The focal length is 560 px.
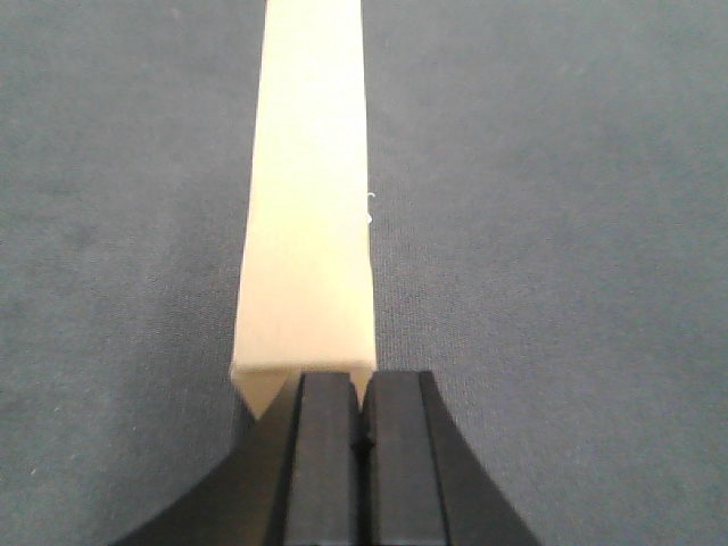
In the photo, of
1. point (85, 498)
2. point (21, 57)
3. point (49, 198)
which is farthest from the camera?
point (21, 57)

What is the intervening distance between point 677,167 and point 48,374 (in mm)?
518

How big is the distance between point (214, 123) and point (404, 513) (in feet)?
1.474

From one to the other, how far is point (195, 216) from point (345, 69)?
0.794ft

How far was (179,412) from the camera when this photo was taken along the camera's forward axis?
35.0 centimetres

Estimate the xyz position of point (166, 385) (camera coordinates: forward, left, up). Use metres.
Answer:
(0.359, 0.118, -0.085)

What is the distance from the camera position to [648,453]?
36.1 cm

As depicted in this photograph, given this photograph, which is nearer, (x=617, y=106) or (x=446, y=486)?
(x=446, y=486)

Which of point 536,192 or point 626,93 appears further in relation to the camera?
point 626,93

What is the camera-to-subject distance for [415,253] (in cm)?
42.6

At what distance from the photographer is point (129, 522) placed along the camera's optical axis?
31.6 centimetres

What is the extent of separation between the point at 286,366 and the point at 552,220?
0.363 m

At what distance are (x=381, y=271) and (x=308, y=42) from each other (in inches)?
8.33

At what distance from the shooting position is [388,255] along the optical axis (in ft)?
1.387

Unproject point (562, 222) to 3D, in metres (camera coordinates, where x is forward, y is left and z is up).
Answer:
(0.454, -0.169, 0.024)

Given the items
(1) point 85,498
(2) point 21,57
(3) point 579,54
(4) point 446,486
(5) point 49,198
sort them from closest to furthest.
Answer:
1. (4) point 446,486
2. (1) point 85,498
3. (5) point 49,198
4. (2) point 21,57
5. (3) point 579,54

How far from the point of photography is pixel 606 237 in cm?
45.0

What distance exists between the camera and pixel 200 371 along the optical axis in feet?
1.197

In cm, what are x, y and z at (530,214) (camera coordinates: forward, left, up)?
(45.6, -14.4, 3.1)

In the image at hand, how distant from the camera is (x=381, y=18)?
1.903 ft

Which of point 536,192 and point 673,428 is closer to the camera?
point 673,428

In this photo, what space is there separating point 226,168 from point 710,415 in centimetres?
39.1

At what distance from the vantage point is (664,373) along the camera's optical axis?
39.1cm
